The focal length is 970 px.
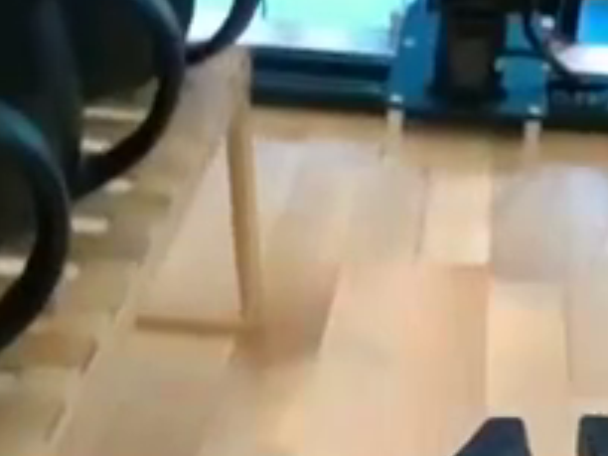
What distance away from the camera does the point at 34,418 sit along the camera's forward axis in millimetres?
278

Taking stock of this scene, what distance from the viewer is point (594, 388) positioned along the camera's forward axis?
0.513 meters

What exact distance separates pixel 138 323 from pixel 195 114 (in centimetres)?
18.7

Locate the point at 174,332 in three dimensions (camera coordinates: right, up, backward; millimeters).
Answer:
(-72, -60, -567)

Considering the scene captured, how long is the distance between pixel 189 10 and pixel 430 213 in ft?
0.956

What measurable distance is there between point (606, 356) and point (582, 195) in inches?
6.89

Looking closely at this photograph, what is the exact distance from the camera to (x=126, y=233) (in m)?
0.352

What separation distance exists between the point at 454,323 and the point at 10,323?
13.64 inches

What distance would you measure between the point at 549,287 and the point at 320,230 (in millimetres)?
157

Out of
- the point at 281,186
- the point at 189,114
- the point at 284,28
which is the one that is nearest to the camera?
the point at 189,114

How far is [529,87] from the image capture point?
76.3 cm

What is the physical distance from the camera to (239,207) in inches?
20.50

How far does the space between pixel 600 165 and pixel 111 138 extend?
0.432m

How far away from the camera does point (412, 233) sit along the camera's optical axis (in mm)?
643

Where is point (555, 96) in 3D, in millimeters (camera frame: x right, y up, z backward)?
(204, 106, -763)

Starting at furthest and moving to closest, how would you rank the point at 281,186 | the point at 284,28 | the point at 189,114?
1. the point at 284,28
2. the point at 281,186
3. the point at 189,114

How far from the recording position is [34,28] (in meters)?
0.290

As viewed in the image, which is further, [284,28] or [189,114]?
[284,28]

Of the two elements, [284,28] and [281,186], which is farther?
[284,28]

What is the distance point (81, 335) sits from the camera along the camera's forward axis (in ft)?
1.008

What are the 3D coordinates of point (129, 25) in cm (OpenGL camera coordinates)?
(-6.6, 7.9, -39.7)

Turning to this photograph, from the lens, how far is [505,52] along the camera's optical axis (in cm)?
79.8
